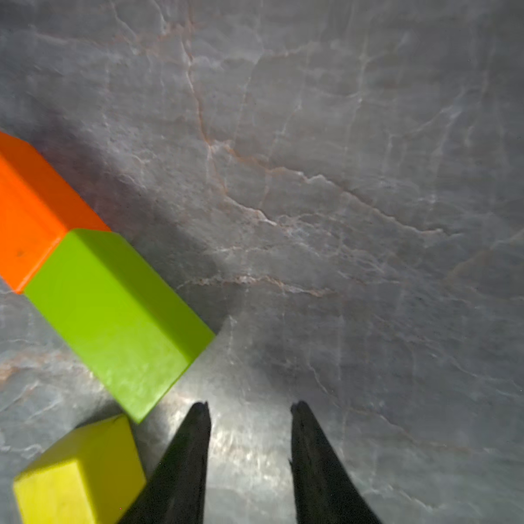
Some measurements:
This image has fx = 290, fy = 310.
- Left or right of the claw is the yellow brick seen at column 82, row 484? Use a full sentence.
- Compared with the jaws, the yellow brick seen at column 82, row 484 is off to the left.
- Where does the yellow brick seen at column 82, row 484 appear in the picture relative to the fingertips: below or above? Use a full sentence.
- The yellow brick seen at column 82, row 484 appears below the fingertips in the picture.
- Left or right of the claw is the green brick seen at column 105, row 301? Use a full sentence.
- Compared with the jaws, the green brick seen at column 105, row 301 is off to the left.
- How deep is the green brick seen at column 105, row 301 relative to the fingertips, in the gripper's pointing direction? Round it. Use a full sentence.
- Moving straight along its axis, the tool tip reaches the level of the green brick seen at column 105, row 301 after 2 cm.
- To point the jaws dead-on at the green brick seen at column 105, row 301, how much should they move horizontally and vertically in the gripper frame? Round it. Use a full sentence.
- To center the green brick seen at column 105, row 301 on the tool axis, the gripper moves 5 cm to the left and 3 cm up.
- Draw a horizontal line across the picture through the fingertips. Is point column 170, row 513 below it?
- Yes.
